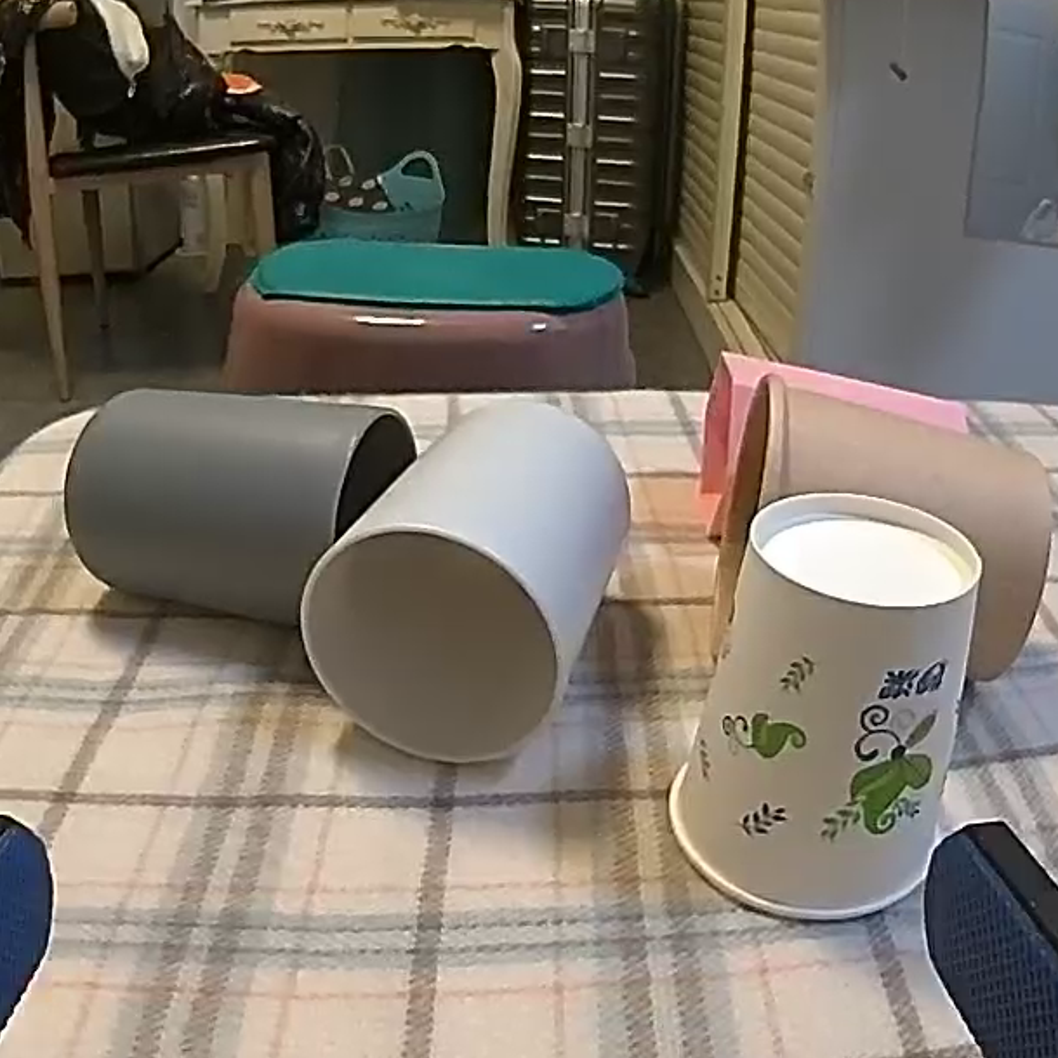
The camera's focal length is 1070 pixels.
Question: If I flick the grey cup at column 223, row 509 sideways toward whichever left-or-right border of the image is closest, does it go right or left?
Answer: left

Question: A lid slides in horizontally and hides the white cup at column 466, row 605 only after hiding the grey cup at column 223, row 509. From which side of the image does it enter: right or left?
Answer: left

